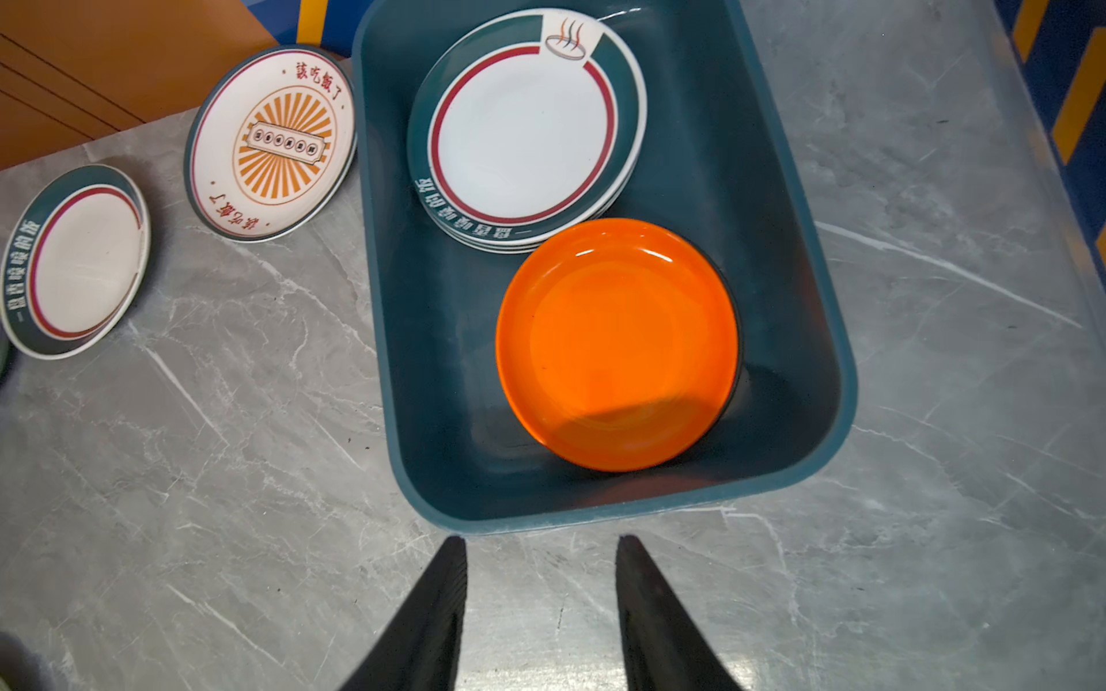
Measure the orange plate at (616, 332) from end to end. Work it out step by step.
Actual span ≈ 15.2 cm
Edge pixels: (617, 219), (617, 471)
Span in pixels = 471 - 219 = 252 px
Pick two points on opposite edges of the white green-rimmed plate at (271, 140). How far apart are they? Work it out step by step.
Actual span ≈ 17.8 cm
Edge pixels: (208, 225), (334, 63)
Span in pixels = sqrt((334 - 208)^2 + (225 - 63)^2) = 205 px
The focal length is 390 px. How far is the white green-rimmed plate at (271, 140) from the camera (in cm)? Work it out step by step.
Depth = focal length * actual span / span in pixels = 390 * 17.8 / 205 = 33.9 cm
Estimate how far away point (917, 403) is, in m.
0.24
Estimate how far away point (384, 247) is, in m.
0.25
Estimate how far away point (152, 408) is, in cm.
35.0
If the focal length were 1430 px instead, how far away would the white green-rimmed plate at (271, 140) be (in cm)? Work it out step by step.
Depth = focal length * actual span / span in pixels = 1430 * 17.8 / 205 = 124.2 cm
